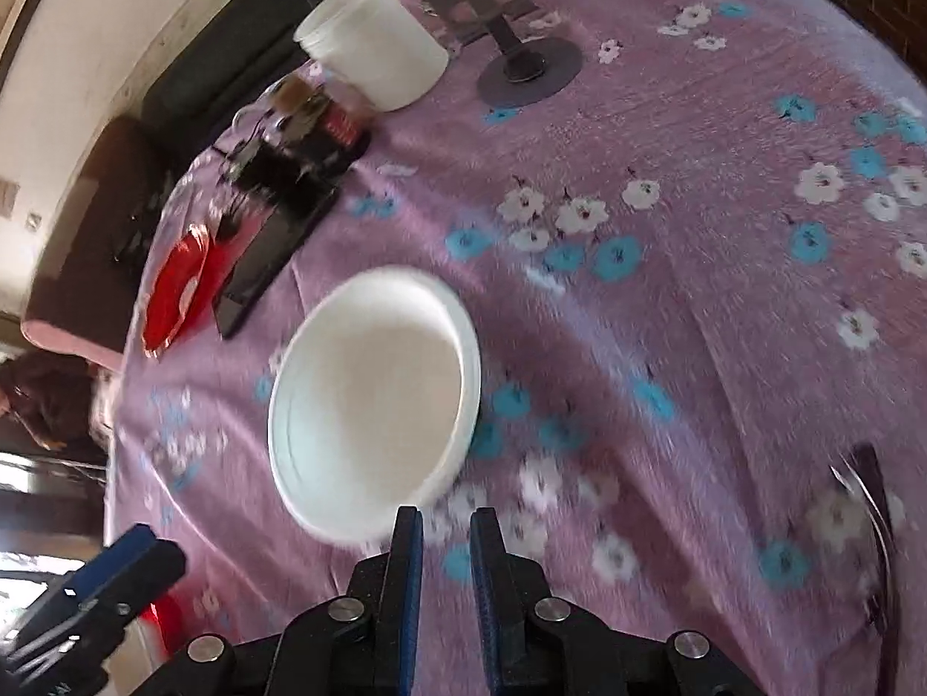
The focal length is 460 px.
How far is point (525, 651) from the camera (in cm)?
7.1
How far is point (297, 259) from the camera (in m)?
0.337
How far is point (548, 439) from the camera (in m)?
0.194
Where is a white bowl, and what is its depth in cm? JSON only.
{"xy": [374, 406], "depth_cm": 24.8}
